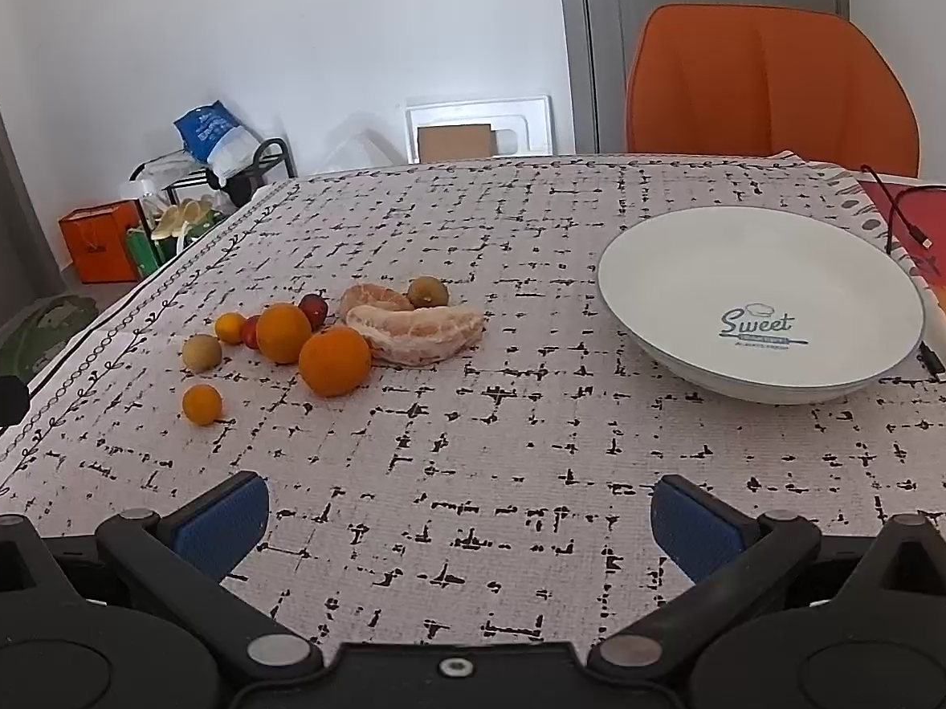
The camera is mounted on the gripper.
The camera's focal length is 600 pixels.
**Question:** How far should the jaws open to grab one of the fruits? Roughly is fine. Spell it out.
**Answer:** forty-three millimetres

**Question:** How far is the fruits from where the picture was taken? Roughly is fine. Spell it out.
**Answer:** three hundred thirty-eight millimetres

